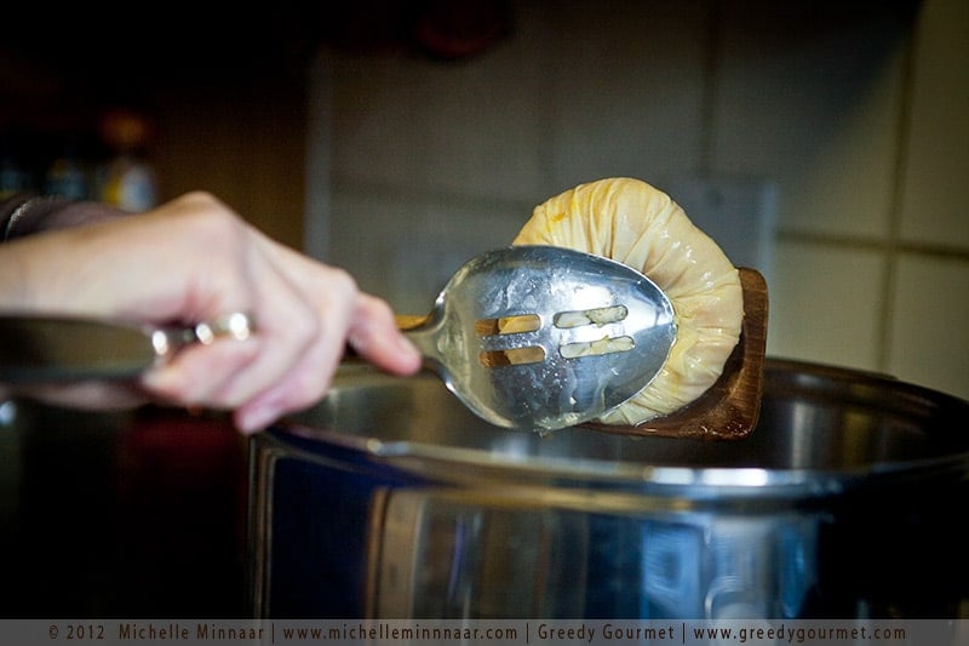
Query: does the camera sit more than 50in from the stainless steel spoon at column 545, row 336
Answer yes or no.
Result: no
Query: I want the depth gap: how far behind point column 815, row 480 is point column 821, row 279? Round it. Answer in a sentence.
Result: Point column 821, row 279 sits deeper in the scene than point column 815, row 480, by 15in.
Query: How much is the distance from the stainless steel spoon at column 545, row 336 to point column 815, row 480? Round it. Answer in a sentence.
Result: The straight-line distance between the stainless steel spoon at column 545, row 336 and point column 815, row 480 is 5in.
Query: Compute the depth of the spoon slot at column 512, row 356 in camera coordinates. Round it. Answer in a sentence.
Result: Measured from the camera, the spoon slot at column 512, row 356 is 25in away.
